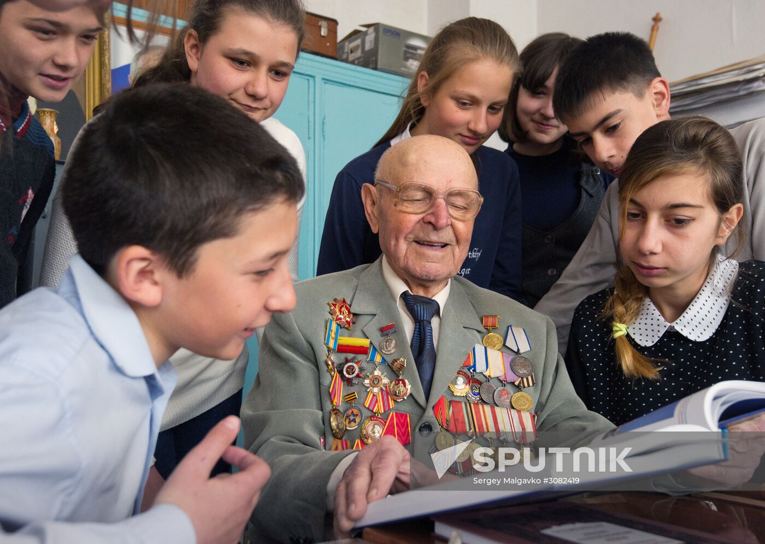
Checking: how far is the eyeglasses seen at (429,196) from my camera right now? roughly 1.69 m
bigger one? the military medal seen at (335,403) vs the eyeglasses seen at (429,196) the eyeglasses
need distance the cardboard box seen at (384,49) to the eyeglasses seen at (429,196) roughly 1.60 m
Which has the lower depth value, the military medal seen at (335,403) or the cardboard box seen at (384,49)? the military medal
